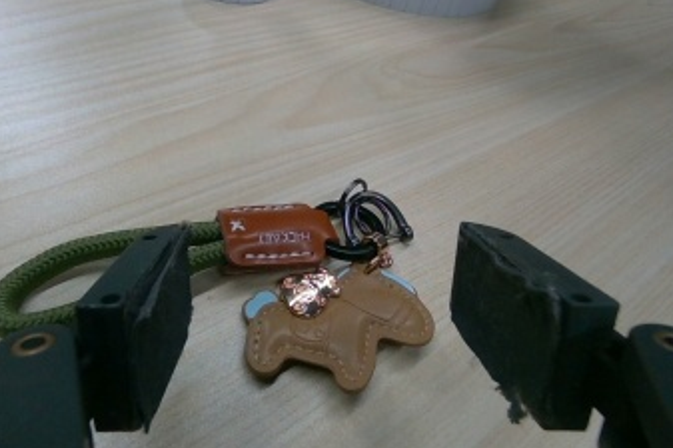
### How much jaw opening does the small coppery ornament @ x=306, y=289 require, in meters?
0.018

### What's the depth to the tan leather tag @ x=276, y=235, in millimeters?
138

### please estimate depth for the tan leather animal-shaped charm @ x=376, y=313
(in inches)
5.2

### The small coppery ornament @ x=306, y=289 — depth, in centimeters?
13.5

